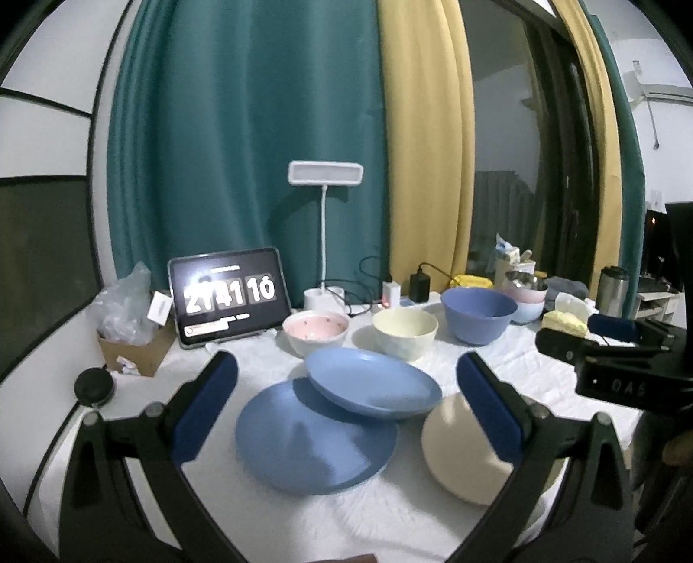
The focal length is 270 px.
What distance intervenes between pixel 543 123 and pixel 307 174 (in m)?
1.387

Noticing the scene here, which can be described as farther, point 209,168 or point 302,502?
point 209,168

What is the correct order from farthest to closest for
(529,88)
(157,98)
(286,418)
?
(529,88) → (157,98) → (286,418)

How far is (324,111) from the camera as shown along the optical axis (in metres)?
0.506

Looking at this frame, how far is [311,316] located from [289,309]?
6.8 cm

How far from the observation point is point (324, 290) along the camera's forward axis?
0.598 meters

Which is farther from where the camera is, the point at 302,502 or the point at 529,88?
the point at 529,88

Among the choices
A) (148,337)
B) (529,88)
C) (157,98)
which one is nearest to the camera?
(148,337)

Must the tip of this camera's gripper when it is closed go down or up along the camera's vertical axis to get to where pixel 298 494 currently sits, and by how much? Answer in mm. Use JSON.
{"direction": "down", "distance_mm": 186}

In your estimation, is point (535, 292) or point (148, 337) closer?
point (148, 337)

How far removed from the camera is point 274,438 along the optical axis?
275 mm

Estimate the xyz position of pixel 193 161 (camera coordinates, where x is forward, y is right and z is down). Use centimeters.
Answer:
(46.5, -32.5, -25.5)

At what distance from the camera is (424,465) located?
239mm

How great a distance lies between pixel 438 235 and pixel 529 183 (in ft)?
3.586

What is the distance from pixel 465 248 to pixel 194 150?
2.336ft

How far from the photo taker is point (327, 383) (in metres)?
0.354

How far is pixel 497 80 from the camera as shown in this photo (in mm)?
1000

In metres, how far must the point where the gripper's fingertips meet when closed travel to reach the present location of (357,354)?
0.308

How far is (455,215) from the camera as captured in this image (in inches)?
24.48

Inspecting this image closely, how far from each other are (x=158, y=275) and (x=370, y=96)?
68.9 cm

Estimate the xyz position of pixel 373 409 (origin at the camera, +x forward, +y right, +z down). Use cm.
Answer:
(25.8, 3.1, 13.8)

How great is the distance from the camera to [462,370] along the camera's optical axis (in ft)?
0.335

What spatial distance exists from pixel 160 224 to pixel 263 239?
261 mm

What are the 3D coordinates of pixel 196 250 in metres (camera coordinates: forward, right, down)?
(0.535, -0.335, -0.068)

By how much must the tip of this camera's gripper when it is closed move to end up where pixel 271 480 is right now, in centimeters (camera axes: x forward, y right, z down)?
(7.7, -7.4, 16.9)

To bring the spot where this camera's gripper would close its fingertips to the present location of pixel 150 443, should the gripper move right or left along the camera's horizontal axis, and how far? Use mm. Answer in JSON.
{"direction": "left", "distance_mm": 56}

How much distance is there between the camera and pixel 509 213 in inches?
50.38
